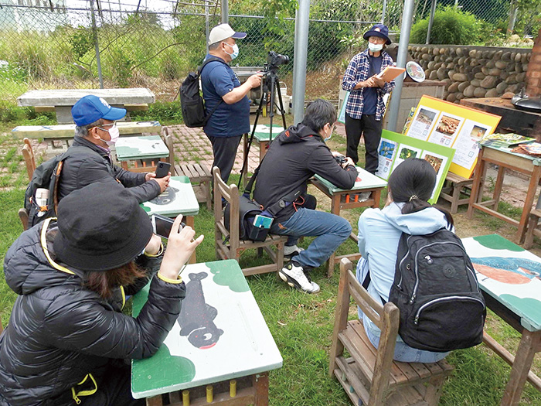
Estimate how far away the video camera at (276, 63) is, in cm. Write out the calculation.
Edges: (265, 62), (289, 62)
Real size ≈ 22.3 cm
Size in pixels = 289 - 265 = 24 px
Focal length ≈ 410 px
Distance from the camera = focal length * real size / size in pixels = 410 * 22.3 / 24 = 381.0 cm
